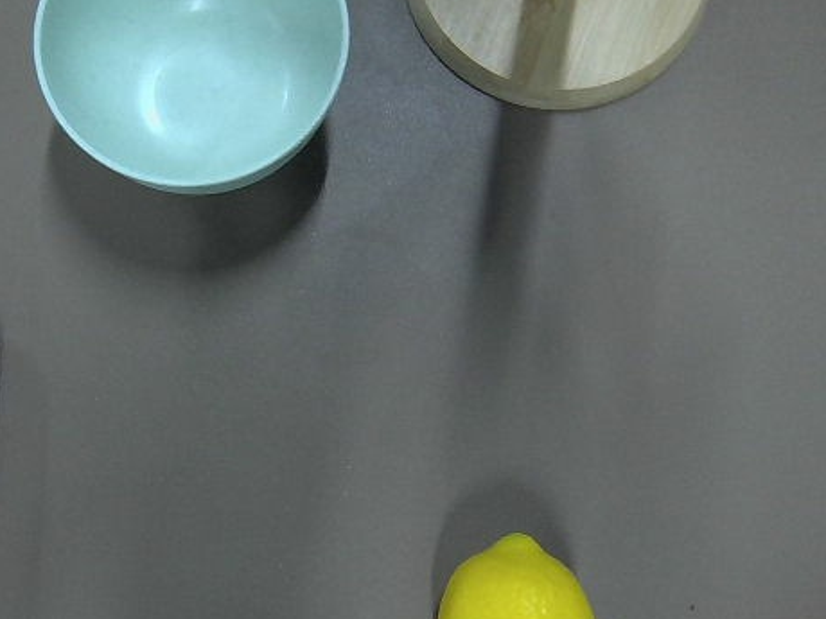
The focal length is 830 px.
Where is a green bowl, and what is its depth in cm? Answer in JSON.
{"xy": [189, 70], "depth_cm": 40.2}
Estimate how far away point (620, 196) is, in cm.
39.6
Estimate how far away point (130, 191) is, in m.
0.401
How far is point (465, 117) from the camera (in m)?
0.403
